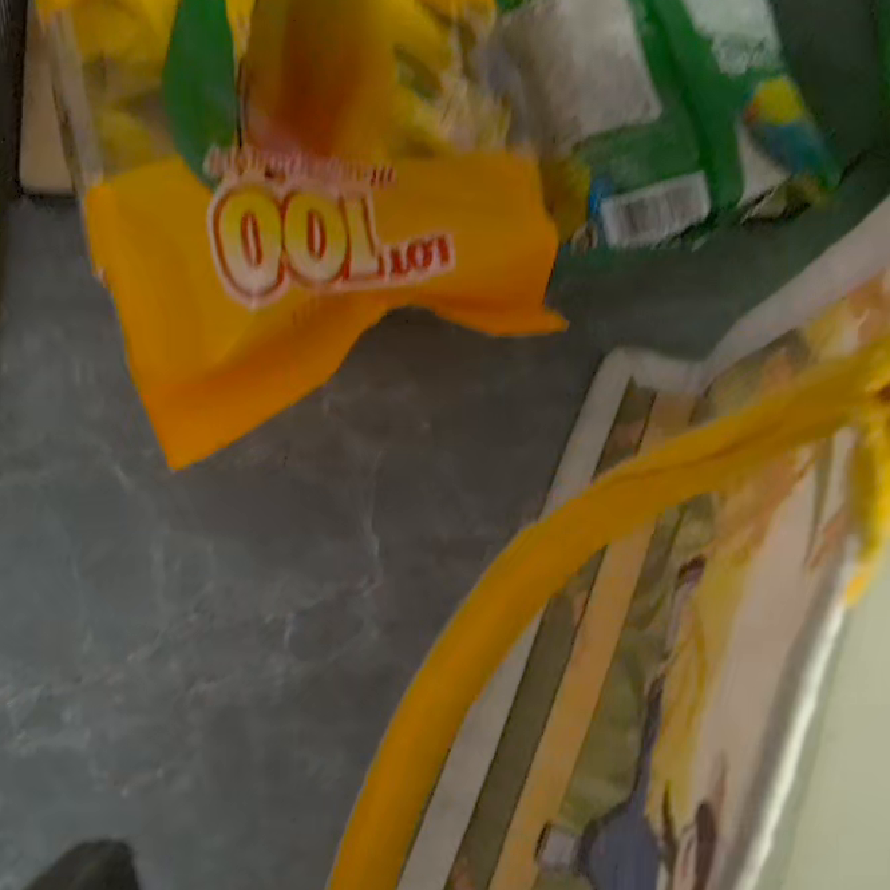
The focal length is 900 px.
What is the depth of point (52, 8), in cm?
24.6
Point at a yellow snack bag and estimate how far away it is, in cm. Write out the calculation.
Location: (312, 185)
Endpoints: (78, 168), (481, 58)
Size in pixels = sqrt((481 - 78)^2 + (168 - 58)^2) = 418 px
Physical size: about 12.4 cm
Distance from the camera = focal length * physical size / size in pixels = 900 * 12.4 / 418 = 26.7 cm
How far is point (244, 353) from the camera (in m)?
0.24
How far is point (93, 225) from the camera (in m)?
0.24
